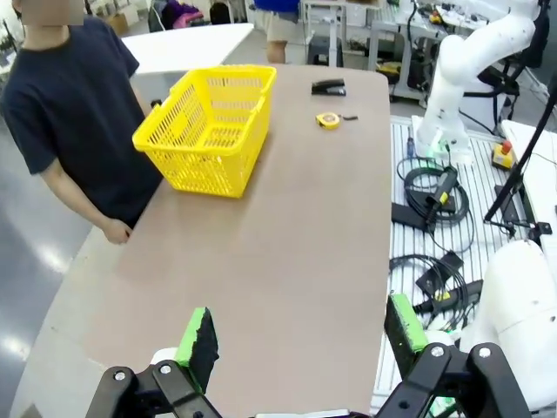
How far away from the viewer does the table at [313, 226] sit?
27.3 inches
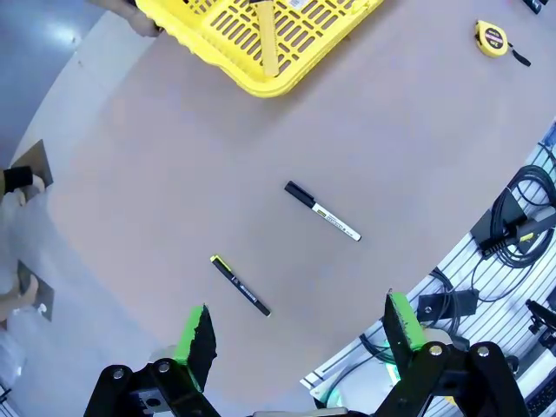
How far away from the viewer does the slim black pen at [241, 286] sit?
19.8 inches
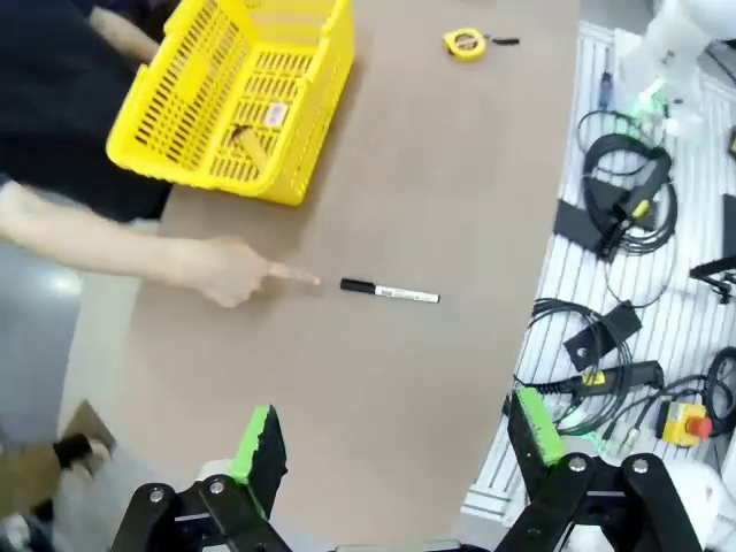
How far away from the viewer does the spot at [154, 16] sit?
43.3 inches
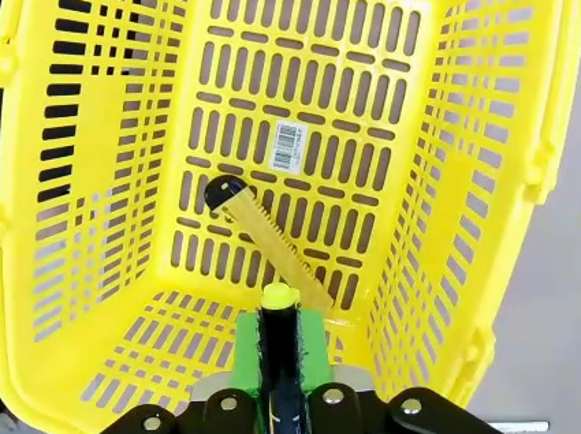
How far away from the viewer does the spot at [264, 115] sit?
15.2 inches
